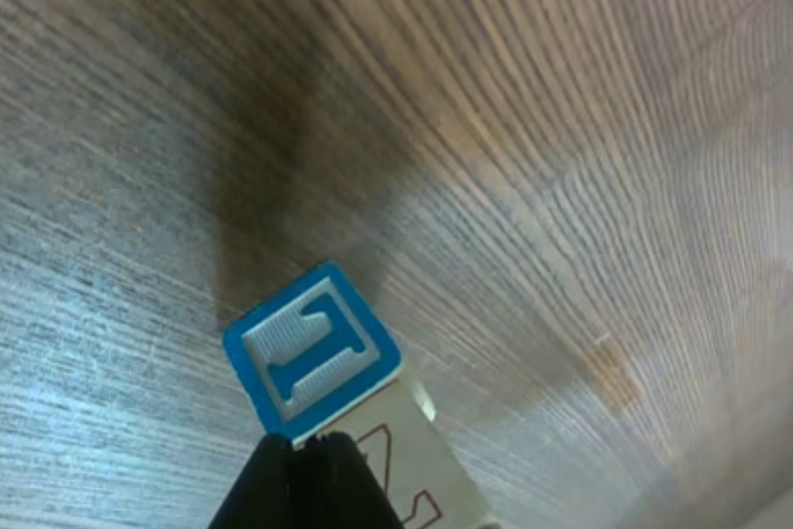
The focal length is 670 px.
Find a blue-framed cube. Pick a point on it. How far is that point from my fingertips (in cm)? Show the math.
Where the fingertips would meet: at (304, 467), depth ≈ 9.5 cm
Blue-framed cube: at (312, 349), depth ≈ 13.0 cm
Ahead = object depth − fingertip depth = 13.0 − 9.5 = 3.5 cm
Right of the fingertips ≈ 0.1 cm
Down from the fingertips ≈ -1.1 cm
Straight-line distance = √(ahead² + right² + down²) = √(3.5² + 0.1² + (-1.1)²) = 3.7 cm
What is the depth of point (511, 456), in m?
0.274
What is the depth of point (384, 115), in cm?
12.4
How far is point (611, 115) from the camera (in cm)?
15.7
